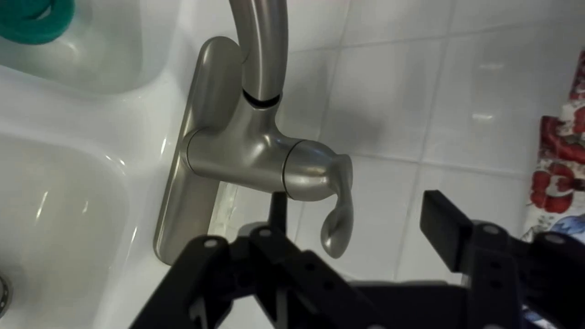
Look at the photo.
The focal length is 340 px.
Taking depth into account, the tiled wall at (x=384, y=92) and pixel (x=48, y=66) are 40 cm apart.
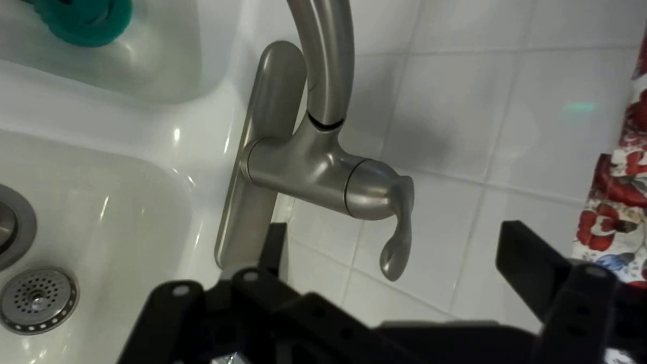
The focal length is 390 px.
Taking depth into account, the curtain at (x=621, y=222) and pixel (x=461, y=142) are 16 cm apart.
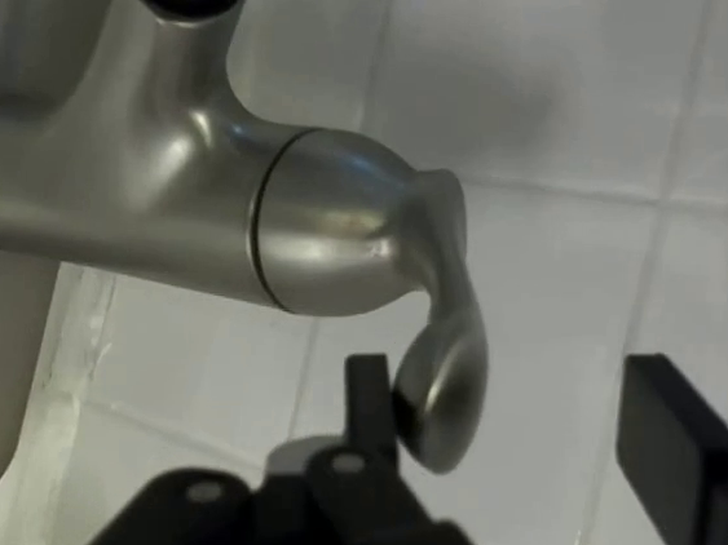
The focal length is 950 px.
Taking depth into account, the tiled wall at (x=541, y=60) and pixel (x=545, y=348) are 9 cm apart.
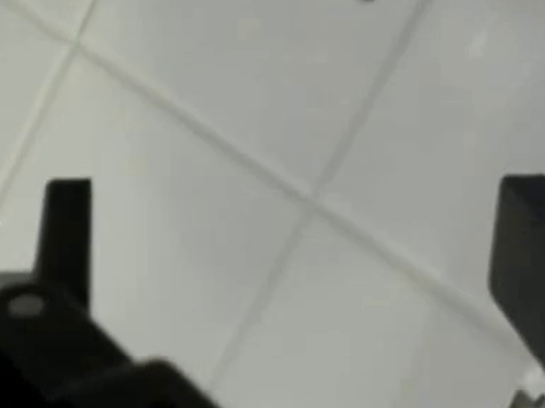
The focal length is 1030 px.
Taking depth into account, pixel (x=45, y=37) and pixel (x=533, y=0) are 17 cm apart.
